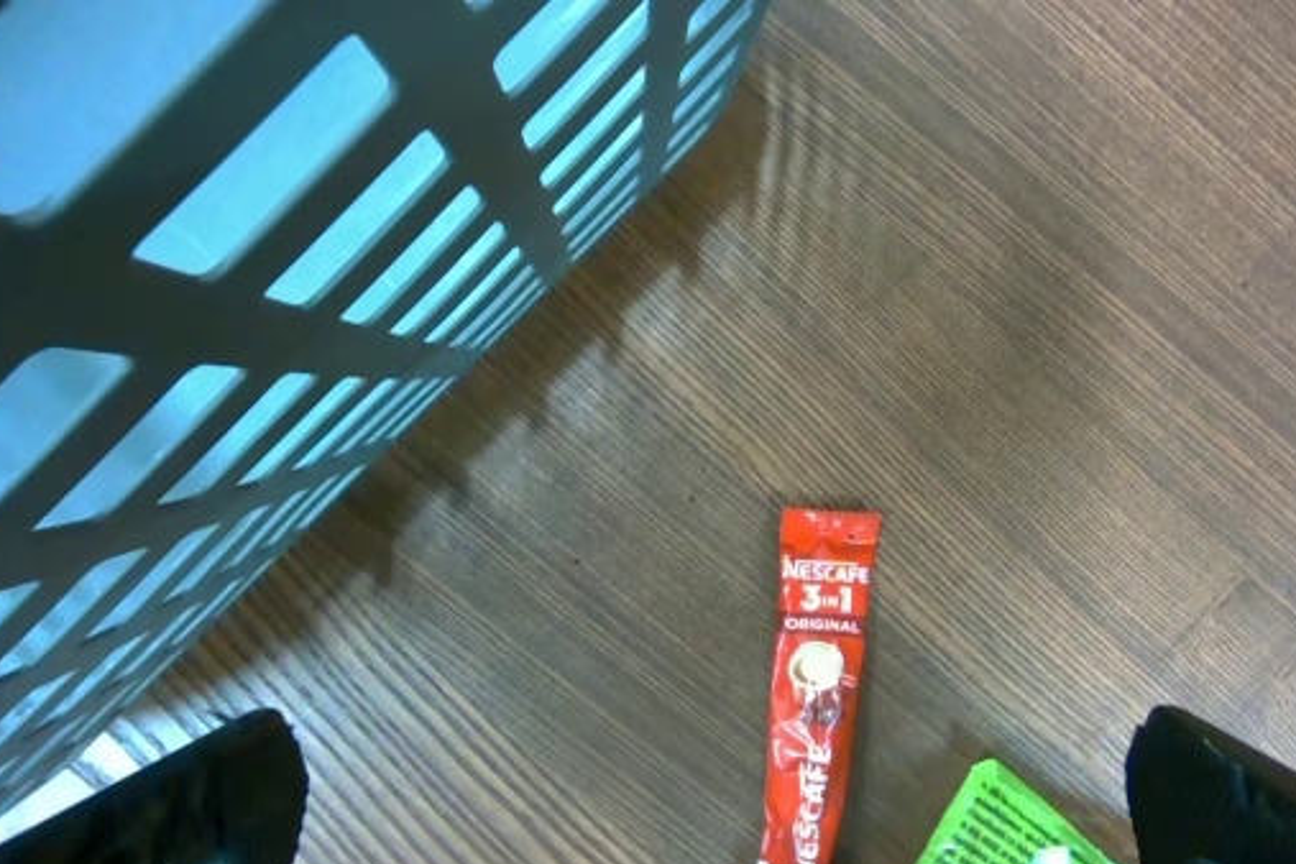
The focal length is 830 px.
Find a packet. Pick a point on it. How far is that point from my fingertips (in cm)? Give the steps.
Where the fingertips would meet: pixel (713, 756), depth ≈ 9.5 cm
Packet: pixel (829, 538), depth ≈ 28.6 cm
Forward = object depth − fingertip depth = 28.6 − 9.5 = 19.1 cm
Right of the fingertips ≈ 3.8 cm
Down from the fingertips ≈ -0.8 cm
Total distance = √(forward² + right² + down²) = √(19.1² + 3.8² + (-0.8)²) = 19.5 cm
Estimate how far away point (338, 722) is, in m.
0.29
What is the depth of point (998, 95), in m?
0.29
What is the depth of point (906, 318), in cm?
29.3
